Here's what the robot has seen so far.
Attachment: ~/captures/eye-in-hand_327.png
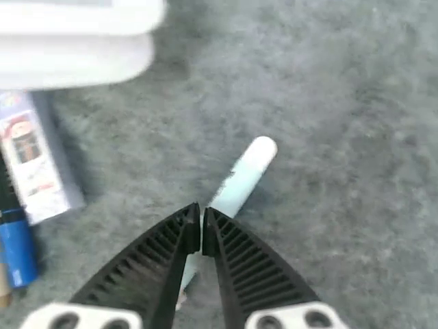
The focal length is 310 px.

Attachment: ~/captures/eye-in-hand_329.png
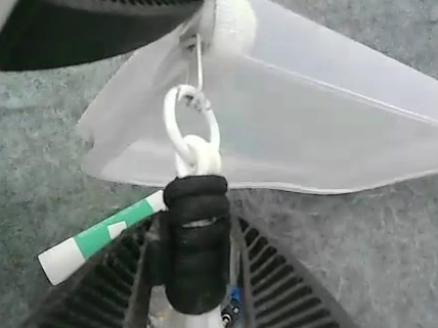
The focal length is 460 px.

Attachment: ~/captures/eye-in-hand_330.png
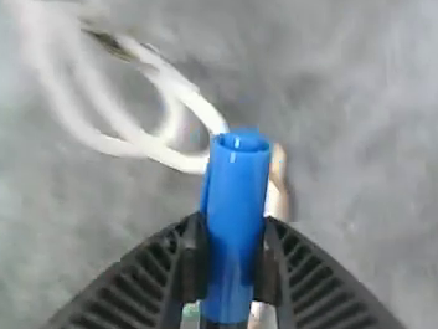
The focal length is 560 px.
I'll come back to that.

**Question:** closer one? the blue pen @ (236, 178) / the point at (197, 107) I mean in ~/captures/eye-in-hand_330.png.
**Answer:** the blue pen @ (236, 178)

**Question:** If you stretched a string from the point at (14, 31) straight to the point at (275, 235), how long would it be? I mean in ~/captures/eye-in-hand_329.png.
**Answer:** about 9.5 inches

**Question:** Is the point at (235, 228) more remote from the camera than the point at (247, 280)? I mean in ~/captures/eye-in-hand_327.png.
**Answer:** yes

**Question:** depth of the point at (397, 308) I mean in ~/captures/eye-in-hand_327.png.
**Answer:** about 5.4 inches

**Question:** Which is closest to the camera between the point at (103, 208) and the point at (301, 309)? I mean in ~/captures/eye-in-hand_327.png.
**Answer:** the point at (301, 309)

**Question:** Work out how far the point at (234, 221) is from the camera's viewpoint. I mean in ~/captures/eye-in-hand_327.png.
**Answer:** about 4.5 inches

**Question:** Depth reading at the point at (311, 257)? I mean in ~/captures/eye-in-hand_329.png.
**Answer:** about 12.3 inches

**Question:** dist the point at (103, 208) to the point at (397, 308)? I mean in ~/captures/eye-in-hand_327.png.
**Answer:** about 5.4 inches

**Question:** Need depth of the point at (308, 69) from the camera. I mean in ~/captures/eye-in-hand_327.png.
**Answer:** about 5.8 inches

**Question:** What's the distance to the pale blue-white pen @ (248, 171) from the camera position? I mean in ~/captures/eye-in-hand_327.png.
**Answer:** about 5.4 inches

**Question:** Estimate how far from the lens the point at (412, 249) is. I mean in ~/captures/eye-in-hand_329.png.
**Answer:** about 13.1 inches

